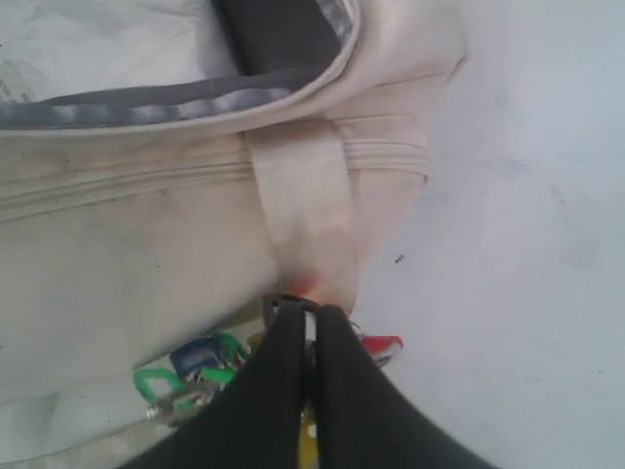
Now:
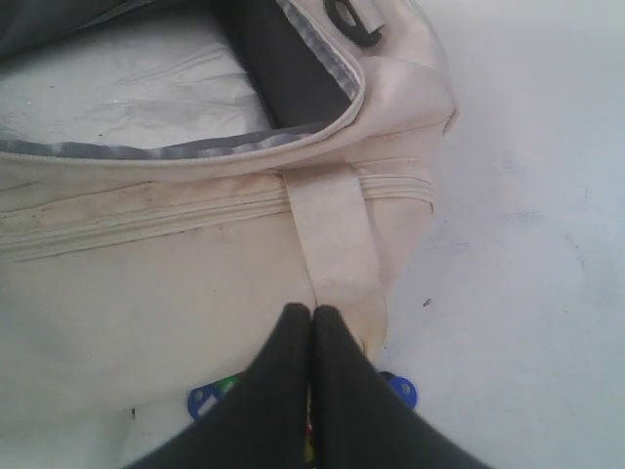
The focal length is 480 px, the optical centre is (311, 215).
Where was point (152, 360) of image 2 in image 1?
[84, 350]
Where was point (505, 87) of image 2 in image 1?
[508, 1]
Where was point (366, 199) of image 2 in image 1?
[350, 170]
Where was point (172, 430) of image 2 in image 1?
[114, 398]
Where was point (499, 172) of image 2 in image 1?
[490, 110]
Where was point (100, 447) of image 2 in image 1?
[32, 417]
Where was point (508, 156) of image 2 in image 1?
[502, 91]
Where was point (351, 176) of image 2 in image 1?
[333, 140]
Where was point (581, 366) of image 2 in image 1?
[550, 331]
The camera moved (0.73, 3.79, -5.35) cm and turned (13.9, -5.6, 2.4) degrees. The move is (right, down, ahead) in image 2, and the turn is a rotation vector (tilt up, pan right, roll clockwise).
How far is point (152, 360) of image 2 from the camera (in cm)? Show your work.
Same point in image 1: (84, 350)
Lens distortion: small
With the camera's turn undone = (84, 350) rotated by (-13.9, 5.6, -2.4) degrees = (127, 488)
Disparity in y = 488 - 360 = 128 px
Pixels from centre = 488 - 215 = 273 px
Depth = (focal length · move down - pixels from centre · move ahead) / disparity = (480 · 3.79 - 273 · (-5.35)) / 128 = (1819.2 - (-1460.55)) / 128 = 3279.75 / 128 = 25.6 cm
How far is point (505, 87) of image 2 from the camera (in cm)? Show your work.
Same point in image 1: (508, 1)
Lens distortion: small
With the camera's turn undone = (508, 1) rotated by (-13.9, 5.6, -2.4) degrees = (541, 115)
Disparity in x = 541 - 505 = 36 px
Pixels from centre = 541 - 311 = 230 px
Depth = (focal length · move right - pixels from centre · move ahead) / disparity = (480 · 0.73 - 230 · (-5.35)) / 36 = (350.4 - (-1230.5)) / 36 = 1580.9 / 36 = 43.9 cm
